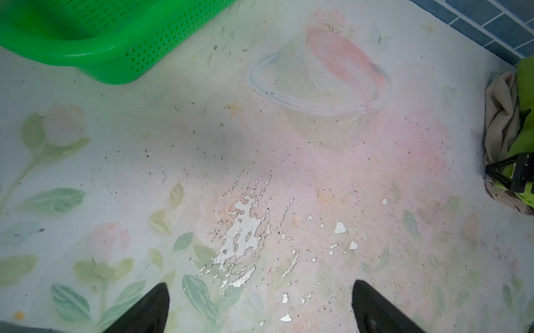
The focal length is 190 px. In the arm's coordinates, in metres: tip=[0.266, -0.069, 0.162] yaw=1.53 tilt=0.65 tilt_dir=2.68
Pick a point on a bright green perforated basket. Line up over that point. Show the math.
Bright green perforated basket: at (86, 43)
Going straight down, the gripper lands at: (222, 236)
Offset right in the image ~ -0.110 m
Offset up in the image ~ 0.148 m
Image right, in the arm's axes = (cos(yaw), sin(yaw)) = (cos(1.53), sin(1.53)) = (0.041, 0.999)
Image up, in the arm's axes = (-sin(yaw), cos(yaw)) = (-0.999, 0.041)
Move = offset right * image right + offset up * image up = -0.110 * (0.041, 0.999) + 0.148 * (-0.999, 0.041) = (-0.152, -0.104) m
New position = tip + move = (0.266, -0.069) + (-0.152, -0.104) = (0.114, -0.173) m
Length of the move = sqrt((-0.152)**2 + (-0.104)**2) = 0.184 m
Already lined up (within 0.02 m)? 0.184 >= 0.02, so no
